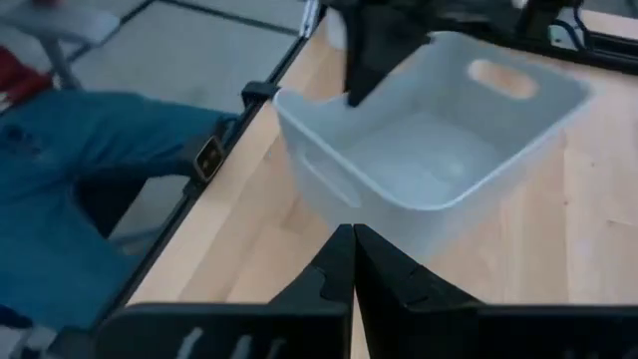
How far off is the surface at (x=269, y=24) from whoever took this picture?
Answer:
196.5 cm
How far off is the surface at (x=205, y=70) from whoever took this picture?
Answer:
172.3 cm
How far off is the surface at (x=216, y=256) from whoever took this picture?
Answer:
35.0 cm
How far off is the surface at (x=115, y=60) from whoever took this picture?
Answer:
175.4 cm
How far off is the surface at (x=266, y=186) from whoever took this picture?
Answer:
39.8 cm
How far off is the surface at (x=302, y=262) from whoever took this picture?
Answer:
34.7 cm
